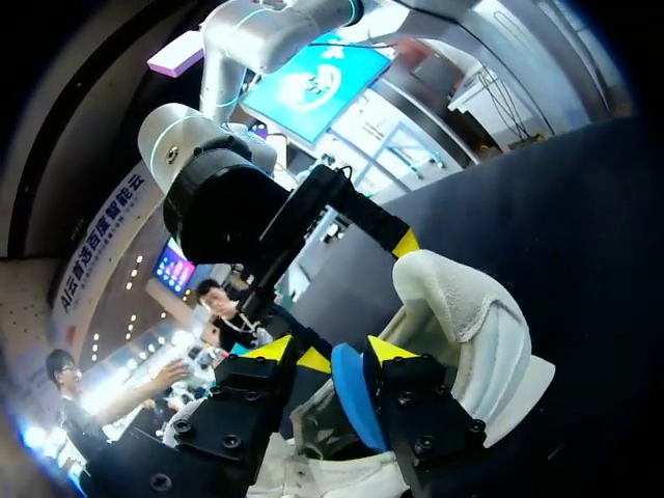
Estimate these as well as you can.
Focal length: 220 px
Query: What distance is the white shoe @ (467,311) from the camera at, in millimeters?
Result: 72
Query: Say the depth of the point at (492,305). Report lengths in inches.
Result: 2.8
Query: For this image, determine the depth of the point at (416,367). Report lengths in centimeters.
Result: 7.3
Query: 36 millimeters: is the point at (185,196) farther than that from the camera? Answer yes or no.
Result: Yes
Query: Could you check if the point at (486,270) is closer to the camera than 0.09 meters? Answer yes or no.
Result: No
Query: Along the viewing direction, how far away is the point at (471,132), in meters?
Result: 1.448
